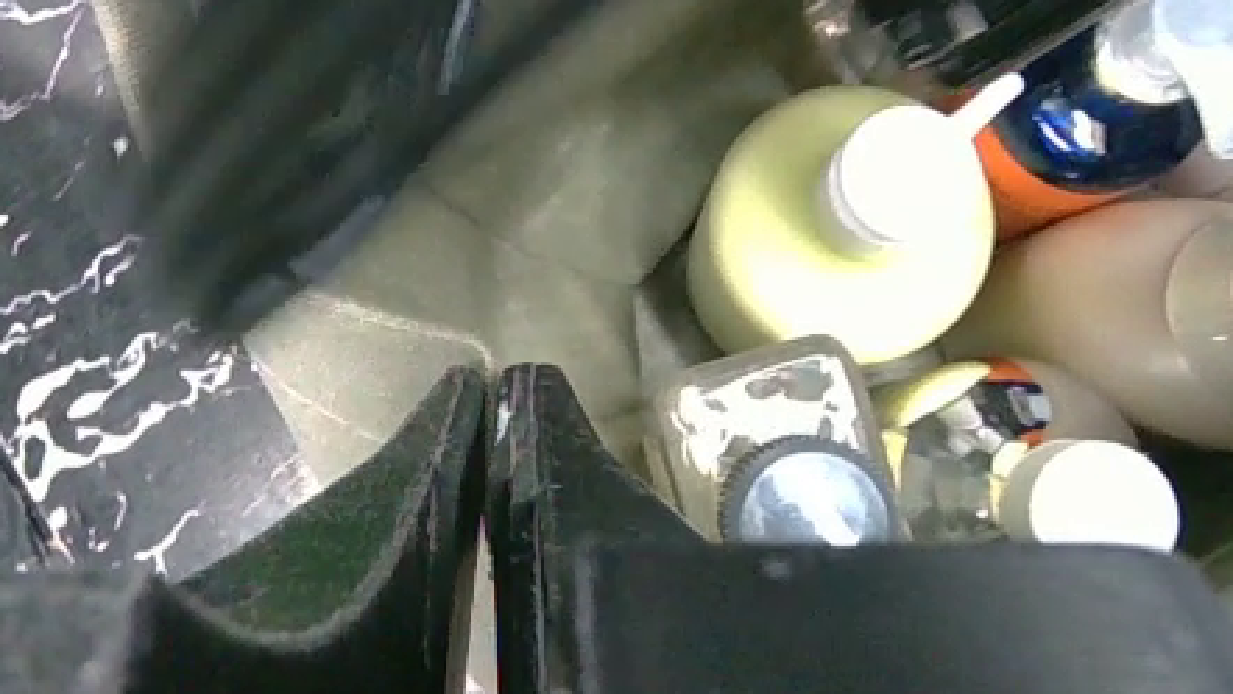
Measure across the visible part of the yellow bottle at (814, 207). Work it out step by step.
Actual span ~ 7.3 cm
Endpoints: (709, 197), (993, 225)
Span in the image = sqrt((993 - 709)**2 + (225 - 197)**2) = 285 px
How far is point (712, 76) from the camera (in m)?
0.34
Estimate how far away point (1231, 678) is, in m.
0.03
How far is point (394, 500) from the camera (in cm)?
9.4
